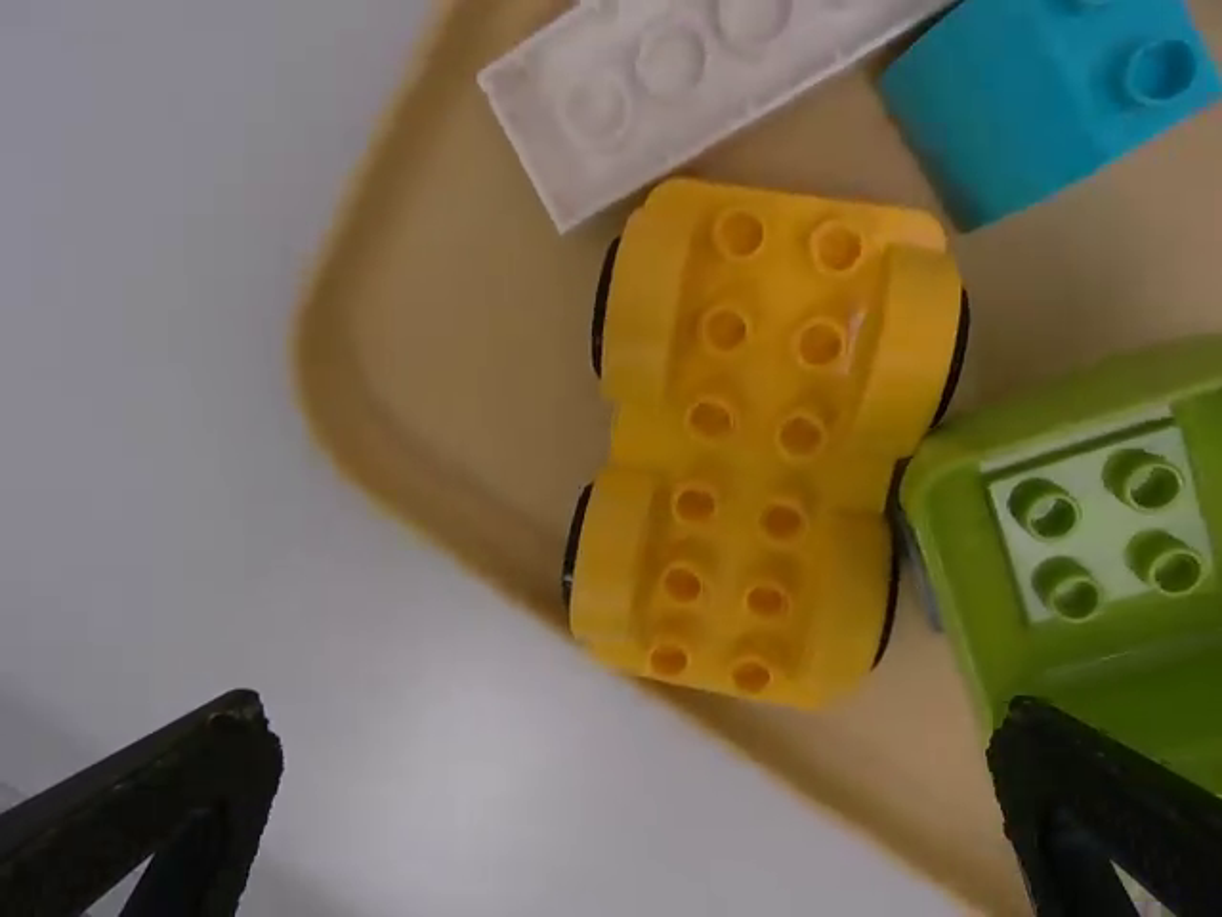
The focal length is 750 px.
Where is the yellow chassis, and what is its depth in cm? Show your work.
Pixel: (755, 449)
Opposite edges: (730, 696), (800, 195)
Span in the image = √((800 - 730)² + (696 - 195)²) = 506 px
Physical span ≈ 9.3 cm
Depth = focal length × physical span / span in the image = 750 × 9.3 / 506 = 13.8 cm
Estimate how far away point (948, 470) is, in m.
0.11
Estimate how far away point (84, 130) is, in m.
0.16
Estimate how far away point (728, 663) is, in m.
0.14
